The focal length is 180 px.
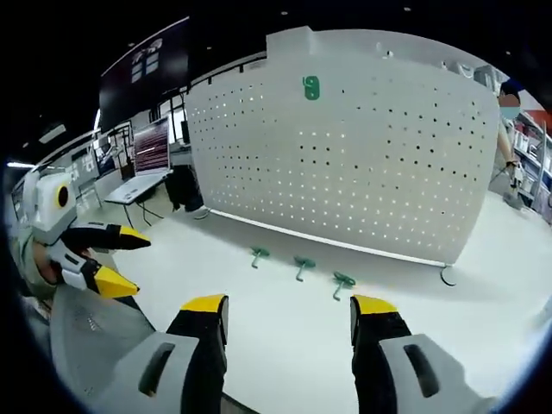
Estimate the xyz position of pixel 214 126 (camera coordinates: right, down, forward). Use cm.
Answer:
(-17.5, -20.9, 38.5)

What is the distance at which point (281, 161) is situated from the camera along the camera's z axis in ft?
1.16

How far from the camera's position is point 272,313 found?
253 mm

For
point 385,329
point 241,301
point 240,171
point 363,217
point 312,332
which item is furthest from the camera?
point 240,171

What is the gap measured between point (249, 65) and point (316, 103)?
4006mm

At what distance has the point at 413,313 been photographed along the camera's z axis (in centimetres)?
21.2

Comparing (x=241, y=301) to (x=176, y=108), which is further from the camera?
(x=176, y=108)

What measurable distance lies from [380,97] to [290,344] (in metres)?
0.39

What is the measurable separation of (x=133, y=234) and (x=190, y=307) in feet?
0.57

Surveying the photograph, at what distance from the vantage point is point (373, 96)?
21.6cm

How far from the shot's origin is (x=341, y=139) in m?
0.28

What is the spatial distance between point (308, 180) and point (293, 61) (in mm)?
230

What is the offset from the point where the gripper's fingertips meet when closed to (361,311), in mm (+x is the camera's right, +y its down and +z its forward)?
(27, -4, -50)

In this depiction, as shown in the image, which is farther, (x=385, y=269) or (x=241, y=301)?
(x=385, y=269)

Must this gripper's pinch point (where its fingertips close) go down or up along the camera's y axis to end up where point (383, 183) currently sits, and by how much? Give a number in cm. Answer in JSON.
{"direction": "up", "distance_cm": 10.5}

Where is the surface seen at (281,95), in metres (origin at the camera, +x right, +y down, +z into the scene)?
(-0.009, -0.212, 0.282)

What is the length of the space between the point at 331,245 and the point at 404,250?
0.526 feet

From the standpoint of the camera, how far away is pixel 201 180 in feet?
1.66

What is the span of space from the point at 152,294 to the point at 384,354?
1.298 ft

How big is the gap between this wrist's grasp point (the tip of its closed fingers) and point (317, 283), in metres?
0.19

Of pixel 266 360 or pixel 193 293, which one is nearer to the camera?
pixel 266 360

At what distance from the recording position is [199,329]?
60mm

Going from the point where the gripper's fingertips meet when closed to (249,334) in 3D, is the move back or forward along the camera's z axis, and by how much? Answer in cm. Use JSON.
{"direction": "forward", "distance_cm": 9.3}

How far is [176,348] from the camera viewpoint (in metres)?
0.04

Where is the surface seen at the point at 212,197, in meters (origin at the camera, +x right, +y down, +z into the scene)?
(-0.220, -0.045, 0.513)

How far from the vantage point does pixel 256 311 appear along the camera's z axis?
0.26m

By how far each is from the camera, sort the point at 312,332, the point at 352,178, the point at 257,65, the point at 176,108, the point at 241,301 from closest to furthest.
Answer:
the point at 312,332
the point at 241,301
the point at 352,178
the point at 257,65
the point at 176,108
